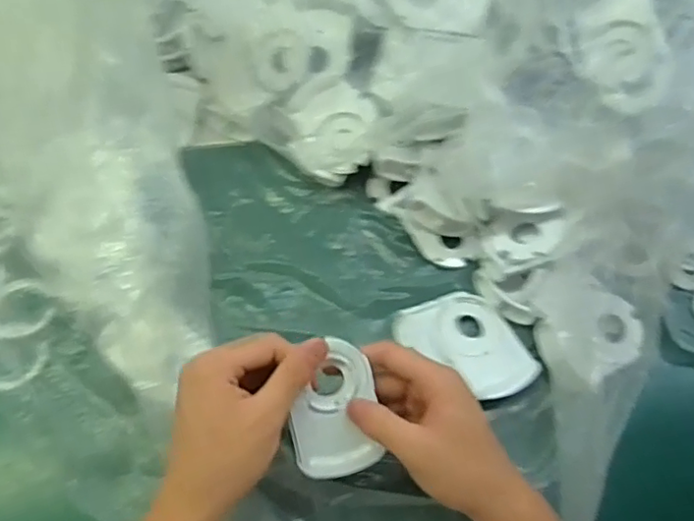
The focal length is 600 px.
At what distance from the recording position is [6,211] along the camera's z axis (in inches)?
19.30

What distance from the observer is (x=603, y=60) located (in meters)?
0.493

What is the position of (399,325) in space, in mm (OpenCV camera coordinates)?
(42, 52, 478)

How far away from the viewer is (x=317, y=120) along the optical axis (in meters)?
0.527

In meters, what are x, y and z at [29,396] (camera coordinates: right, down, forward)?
(-0.206, 0.089, 0.394)

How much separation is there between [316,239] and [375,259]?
0.053 metres

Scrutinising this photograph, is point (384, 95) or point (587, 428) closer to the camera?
point (587, 428)

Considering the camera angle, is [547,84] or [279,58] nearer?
[547,84]

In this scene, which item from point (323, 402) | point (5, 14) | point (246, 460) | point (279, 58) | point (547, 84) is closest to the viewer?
point (246, 460)

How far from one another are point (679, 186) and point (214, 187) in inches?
15.05

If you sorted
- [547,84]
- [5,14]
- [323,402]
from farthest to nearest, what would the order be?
[547,84]
[5,14]
[323,402]

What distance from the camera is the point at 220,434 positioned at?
1.113ft

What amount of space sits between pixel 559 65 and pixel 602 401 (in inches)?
10.29

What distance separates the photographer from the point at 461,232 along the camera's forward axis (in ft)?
1.668

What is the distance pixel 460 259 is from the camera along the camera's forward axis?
51.2 cm

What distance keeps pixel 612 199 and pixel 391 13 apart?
0.238m

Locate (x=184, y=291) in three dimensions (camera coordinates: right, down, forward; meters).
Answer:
(-0.122, 0.023, 0.454)

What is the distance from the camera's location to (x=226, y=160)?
1.812 feet

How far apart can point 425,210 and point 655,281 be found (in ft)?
0.629

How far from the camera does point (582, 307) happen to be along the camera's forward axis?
463 millimetres

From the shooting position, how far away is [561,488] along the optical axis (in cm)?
42.3

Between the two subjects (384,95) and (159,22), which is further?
(159,22)

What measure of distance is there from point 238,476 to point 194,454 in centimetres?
2.7
